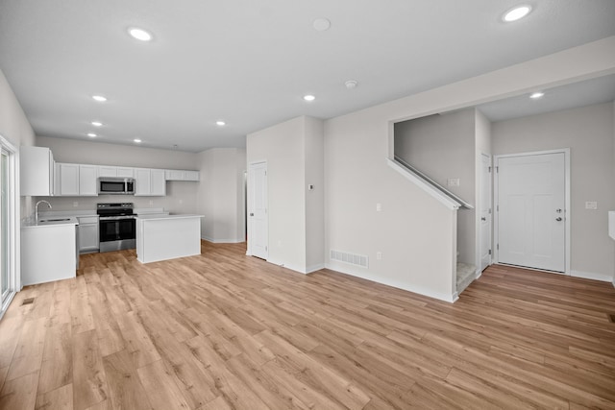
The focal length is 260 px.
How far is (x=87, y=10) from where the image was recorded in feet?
6.37

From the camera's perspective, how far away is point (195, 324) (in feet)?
9.07

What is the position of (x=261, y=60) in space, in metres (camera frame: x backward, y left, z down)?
(-2.68, 0.46, -1.47)

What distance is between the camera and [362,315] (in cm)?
296

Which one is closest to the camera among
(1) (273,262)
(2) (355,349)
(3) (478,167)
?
(2) (355,349)

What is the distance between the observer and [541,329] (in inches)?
103

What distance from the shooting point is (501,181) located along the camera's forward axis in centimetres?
493

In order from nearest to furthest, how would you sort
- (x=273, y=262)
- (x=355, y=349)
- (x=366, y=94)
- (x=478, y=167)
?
1. (x=355, y=349)
2. (x=366, y=94)
3. (x=478, y=167)
4. (x=273, y=262)

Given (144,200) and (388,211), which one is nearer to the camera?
(388,211)

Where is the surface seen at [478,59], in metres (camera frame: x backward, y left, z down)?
(-2.67, -1.72, -1.48)

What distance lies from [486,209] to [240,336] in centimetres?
463

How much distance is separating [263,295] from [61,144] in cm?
651

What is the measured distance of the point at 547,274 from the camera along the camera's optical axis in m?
4.38

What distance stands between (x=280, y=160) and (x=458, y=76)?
121 inches

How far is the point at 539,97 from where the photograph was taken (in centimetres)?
372

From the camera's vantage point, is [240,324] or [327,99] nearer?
[240,324]

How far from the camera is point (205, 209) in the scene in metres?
8.11

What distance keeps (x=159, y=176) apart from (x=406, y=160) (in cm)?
647

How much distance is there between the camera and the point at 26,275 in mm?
3963

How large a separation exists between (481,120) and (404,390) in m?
4.40

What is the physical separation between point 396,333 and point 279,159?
354cm

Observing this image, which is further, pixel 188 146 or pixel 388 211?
pixel 188 146

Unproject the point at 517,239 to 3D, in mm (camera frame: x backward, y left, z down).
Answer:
(-4820, -3833, 631)
